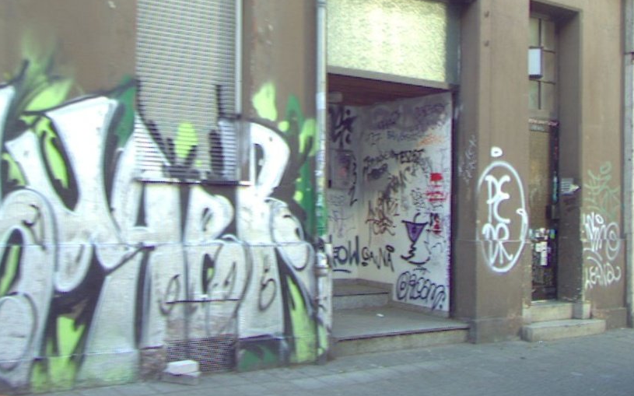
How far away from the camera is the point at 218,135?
6.94m

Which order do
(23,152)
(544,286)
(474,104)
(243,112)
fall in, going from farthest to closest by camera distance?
(544,286) > (474,104) > (243,112) > (23,152)

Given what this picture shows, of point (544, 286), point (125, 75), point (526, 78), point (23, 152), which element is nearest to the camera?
point (23, 152)

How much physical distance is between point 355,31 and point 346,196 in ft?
8.87

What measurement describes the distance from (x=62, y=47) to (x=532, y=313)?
642 cm

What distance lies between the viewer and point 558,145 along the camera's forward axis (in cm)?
1033

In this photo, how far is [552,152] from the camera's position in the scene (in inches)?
404

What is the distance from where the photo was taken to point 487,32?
9081mm

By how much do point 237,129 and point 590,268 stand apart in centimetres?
548

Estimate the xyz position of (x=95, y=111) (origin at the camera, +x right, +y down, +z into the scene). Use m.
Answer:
(-1.77, -0.67, 5.94)

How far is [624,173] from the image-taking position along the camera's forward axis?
10678 millimetres

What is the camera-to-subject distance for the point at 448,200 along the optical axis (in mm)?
9219

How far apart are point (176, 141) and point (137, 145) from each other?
39 cm

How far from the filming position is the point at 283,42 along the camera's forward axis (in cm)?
720

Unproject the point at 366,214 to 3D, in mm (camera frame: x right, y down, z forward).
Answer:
(587, 202, 10111)

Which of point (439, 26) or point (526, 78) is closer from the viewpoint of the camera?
point (439, 26)

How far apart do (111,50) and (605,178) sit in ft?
22.8

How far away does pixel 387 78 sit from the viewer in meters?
8.52

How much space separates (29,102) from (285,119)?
2.47 meters

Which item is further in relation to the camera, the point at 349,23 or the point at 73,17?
the point at 349,23

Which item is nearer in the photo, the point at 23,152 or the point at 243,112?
the point at 23,152

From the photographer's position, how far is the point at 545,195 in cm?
1035

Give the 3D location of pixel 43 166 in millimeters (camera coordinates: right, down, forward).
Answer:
(-2105, -237, 5664)
